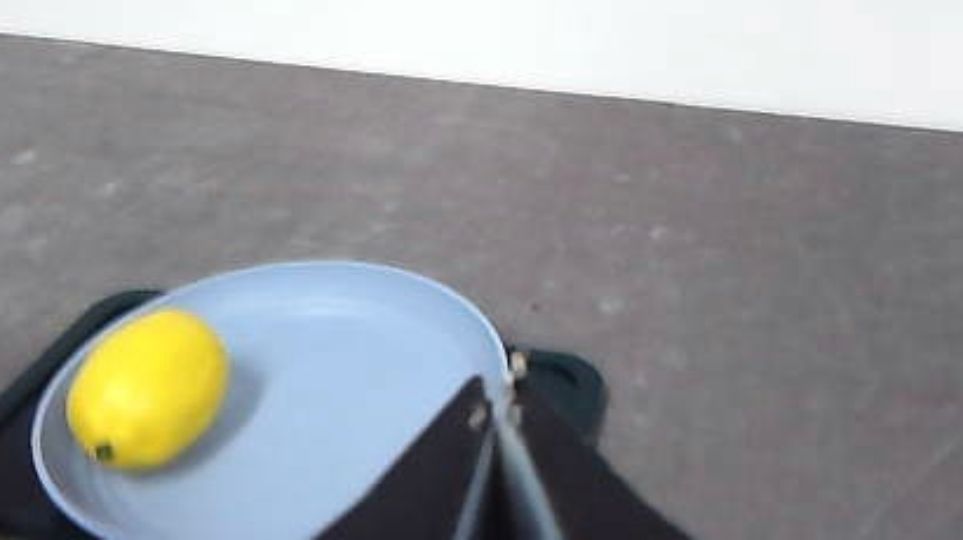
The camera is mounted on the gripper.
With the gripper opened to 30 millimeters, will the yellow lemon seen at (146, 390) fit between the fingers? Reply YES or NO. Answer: NO
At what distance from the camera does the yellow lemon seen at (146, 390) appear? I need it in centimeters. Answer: The camera is 42.1 centimeters from the yellow lemon seen at (146, 390).
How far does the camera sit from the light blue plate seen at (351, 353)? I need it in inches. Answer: 19.9 inches.
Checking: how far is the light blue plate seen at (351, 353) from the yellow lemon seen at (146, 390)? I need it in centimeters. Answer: Looks like 11.0 centimeters.
